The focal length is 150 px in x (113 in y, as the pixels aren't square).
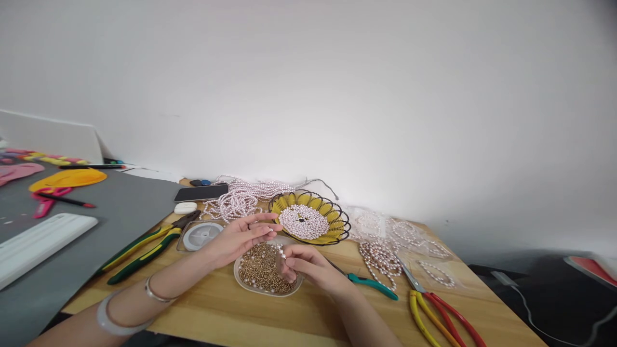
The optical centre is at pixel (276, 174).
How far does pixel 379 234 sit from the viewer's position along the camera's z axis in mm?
422

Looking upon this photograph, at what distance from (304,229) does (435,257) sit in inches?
14.42

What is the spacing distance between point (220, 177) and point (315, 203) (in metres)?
0.344

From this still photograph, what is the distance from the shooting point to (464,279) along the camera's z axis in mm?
358

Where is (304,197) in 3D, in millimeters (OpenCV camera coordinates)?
(90, 100, 485)

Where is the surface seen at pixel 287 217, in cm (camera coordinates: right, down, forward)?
(3.1, 15.9, 41.9)

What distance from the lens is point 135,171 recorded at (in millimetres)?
522

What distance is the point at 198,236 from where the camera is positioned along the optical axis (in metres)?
0.330

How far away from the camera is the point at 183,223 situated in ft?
1.175

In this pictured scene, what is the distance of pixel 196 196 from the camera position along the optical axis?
1001 millimetres

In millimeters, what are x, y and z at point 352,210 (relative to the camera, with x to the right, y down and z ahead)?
(252, 158, 496)

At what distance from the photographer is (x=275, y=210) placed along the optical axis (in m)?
0.415

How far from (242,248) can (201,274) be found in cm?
7.2

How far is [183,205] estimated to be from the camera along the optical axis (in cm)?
40.0

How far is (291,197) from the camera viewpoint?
47.5 cm

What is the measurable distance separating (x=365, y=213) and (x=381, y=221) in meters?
0.052

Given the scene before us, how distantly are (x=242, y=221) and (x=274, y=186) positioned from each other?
8.45 inches
